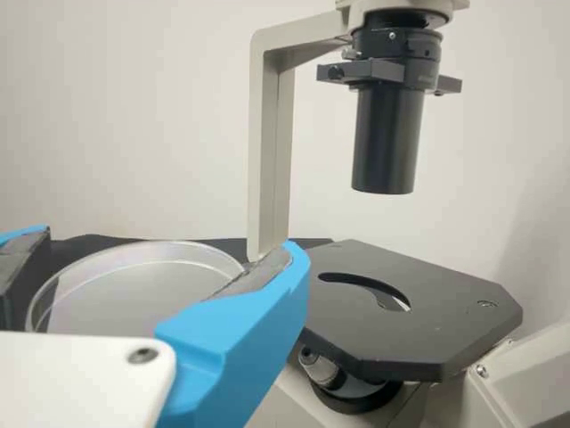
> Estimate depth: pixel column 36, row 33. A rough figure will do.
94 cm
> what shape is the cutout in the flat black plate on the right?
It's a curved slot that widens into a rounded opening.
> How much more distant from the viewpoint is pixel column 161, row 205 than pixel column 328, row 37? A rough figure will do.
76 cm
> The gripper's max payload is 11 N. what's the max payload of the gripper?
11 N
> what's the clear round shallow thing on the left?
It looks like a petri dish.
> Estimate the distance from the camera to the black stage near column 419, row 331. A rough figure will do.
24 cm
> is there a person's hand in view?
No, there's no hand in view.
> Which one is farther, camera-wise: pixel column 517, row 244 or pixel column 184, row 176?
pixel column 184, row 176
